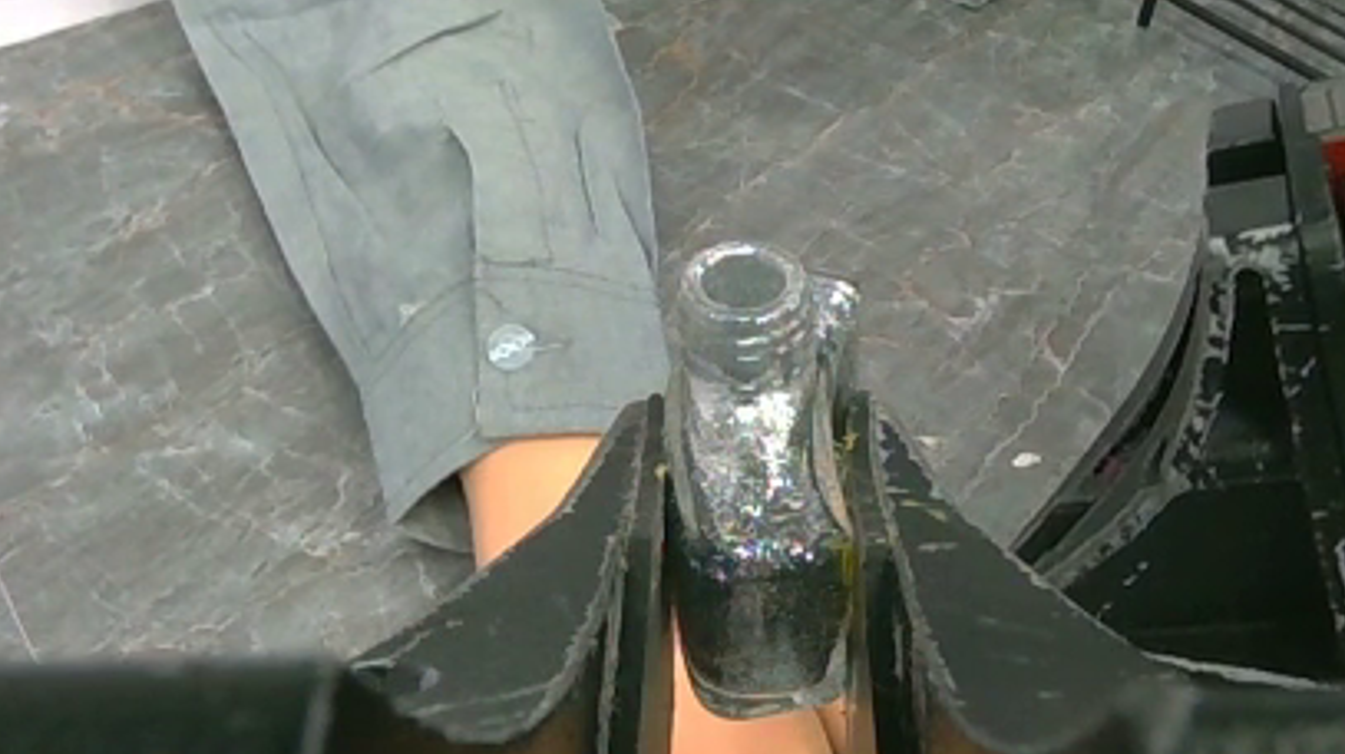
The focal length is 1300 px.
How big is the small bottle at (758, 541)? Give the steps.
True span ≈ 4.5 cm
Opposite edges: (757, 716), (762, 246)
Span in the image = √((762 - 757)² + (716 - 246)²) = 470 px
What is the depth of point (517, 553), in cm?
10.1
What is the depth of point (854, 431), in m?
0.13
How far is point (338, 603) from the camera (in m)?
0.32
